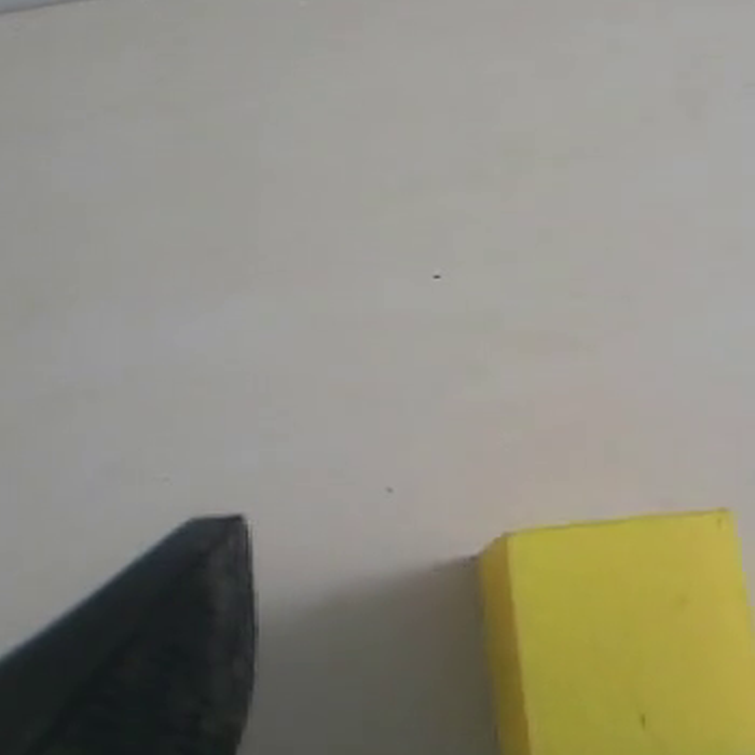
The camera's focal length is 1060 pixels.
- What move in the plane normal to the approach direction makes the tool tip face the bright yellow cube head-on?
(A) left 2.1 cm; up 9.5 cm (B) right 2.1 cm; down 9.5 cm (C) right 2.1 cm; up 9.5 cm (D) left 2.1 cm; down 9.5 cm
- (B) right 2.1 cm; down 9.5 cm
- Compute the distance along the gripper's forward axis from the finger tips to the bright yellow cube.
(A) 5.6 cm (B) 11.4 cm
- (B) 11.4 cm
